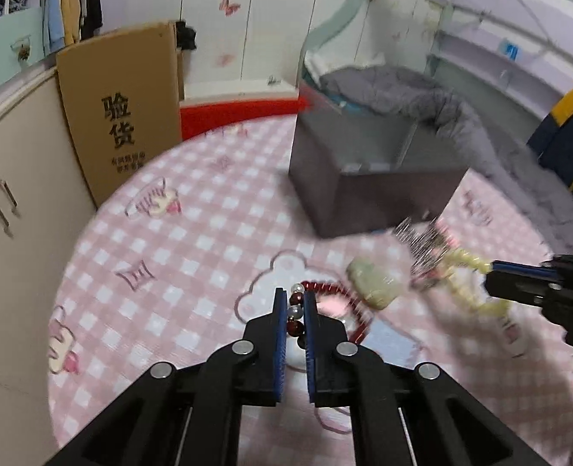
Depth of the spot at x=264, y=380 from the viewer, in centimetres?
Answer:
About 7.1 centimetres
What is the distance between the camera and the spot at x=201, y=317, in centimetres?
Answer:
About 15.6 centimetres
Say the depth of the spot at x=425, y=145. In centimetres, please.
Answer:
About 24.7 centimetres
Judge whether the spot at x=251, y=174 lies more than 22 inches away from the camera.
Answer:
No
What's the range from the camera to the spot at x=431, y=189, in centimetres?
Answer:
About 20.1 centimetres
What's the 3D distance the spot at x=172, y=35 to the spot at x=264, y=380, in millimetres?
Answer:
About 969 millimetres
